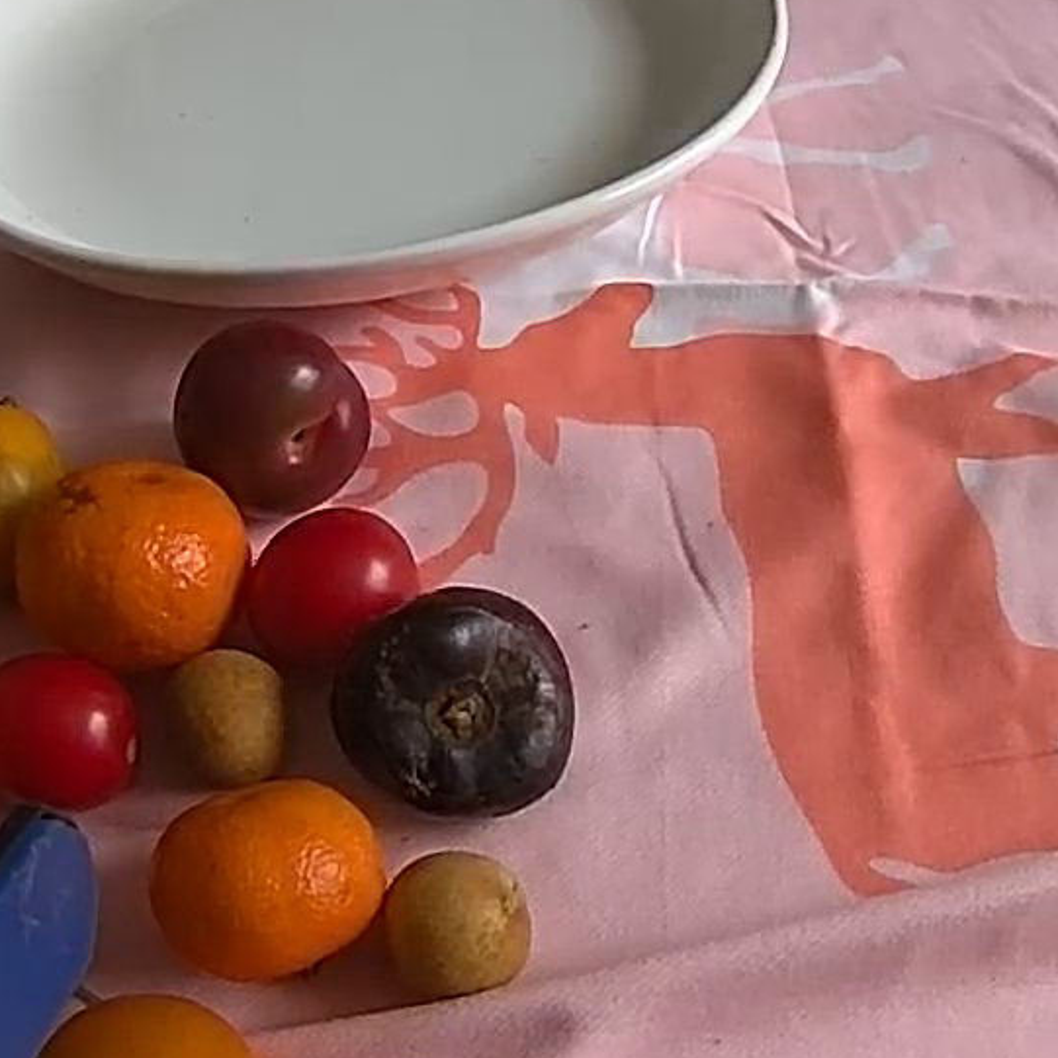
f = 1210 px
False or true: the small brown fruit seen at [462, 924] is not smaller than the dark wrinkled fruit seen at [450, 705] in real life?

false

If you moved each item into the custom-cut foam slot meant for the other, which would drop in easily, the dark wrinkled fruit seen at [450, 705] or the small brown fruit seen at [462, 924]?

the small brown fruit

If the robot must leave behind whichever item appears nearer the bottom of the photo, which of the dark wrinkled fruit seen at [450, 705] or the small brown fruit seen at [462, 924] does it take?

the dark wrinkled fruit

